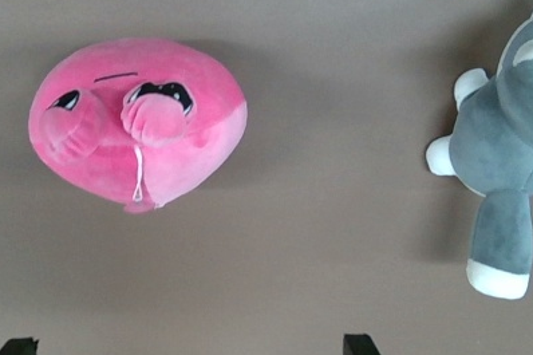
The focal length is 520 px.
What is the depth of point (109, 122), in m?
0.382
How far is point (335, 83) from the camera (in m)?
0.523
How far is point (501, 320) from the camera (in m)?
0.595
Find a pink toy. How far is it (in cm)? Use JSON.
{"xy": [137, 117], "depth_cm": 34.6}
